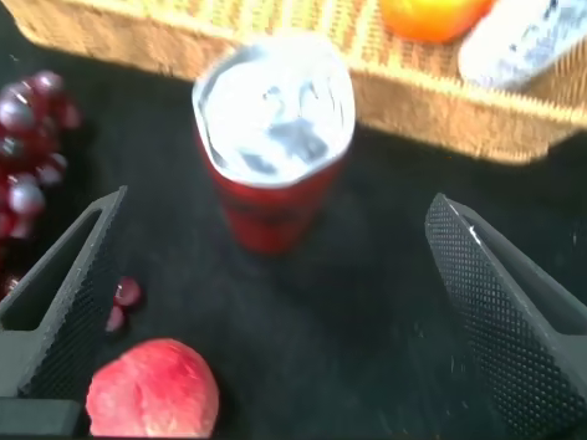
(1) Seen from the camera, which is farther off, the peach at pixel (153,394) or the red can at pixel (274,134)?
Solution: The peach sits farther back.
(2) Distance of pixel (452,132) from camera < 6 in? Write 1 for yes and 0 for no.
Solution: 0
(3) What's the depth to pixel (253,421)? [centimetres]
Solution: Somewhere near 24.5 cm.
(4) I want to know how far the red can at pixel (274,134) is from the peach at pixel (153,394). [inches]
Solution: Close to 5.6 in.
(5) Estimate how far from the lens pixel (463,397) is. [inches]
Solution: Maybe 10.0 in.
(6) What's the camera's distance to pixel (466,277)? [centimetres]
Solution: Approximately 10.7 cm.
